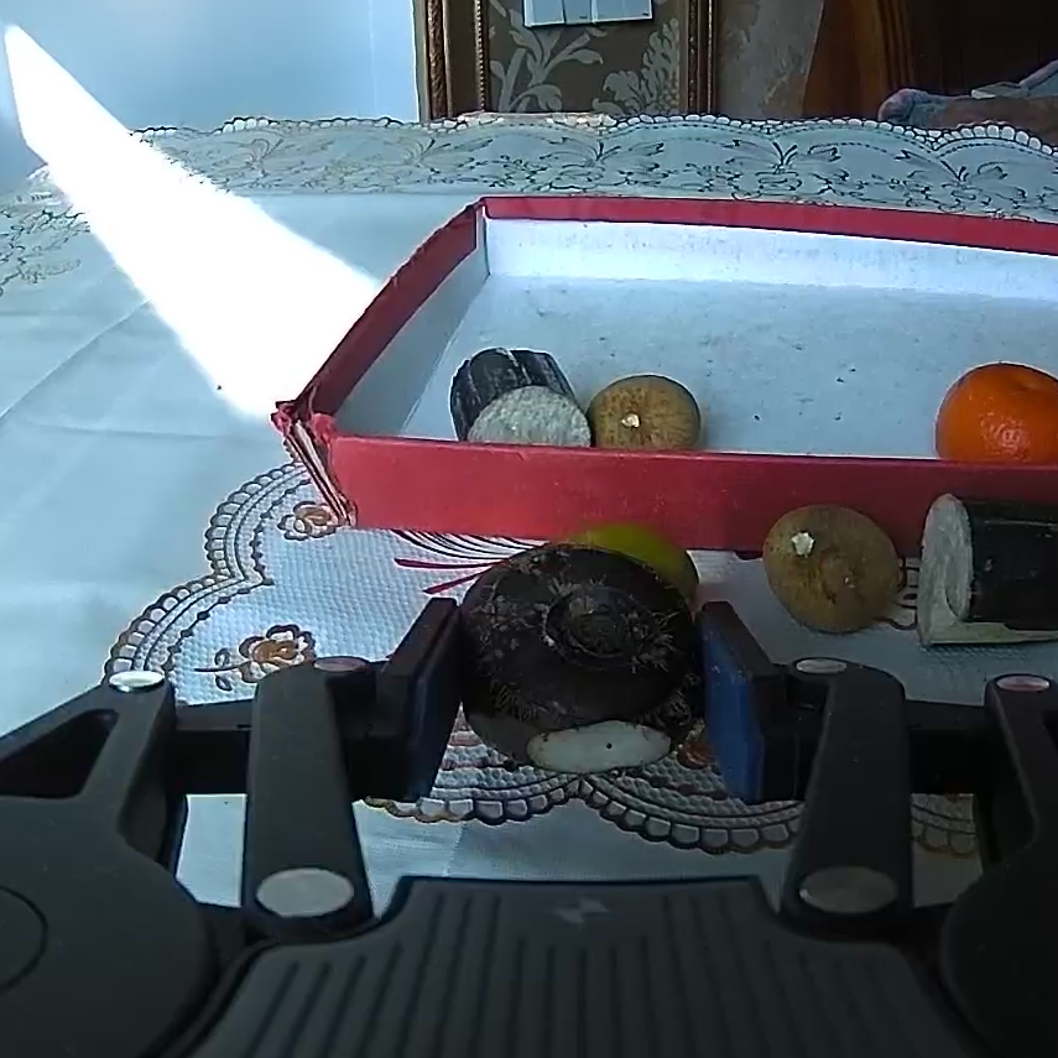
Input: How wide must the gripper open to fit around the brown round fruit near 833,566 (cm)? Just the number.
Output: 2.8
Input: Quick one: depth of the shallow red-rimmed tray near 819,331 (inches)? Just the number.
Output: 13.2
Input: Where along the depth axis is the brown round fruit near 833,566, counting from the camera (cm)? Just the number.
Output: 18.9
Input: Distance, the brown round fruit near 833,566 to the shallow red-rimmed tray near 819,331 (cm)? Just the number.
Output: 16.2
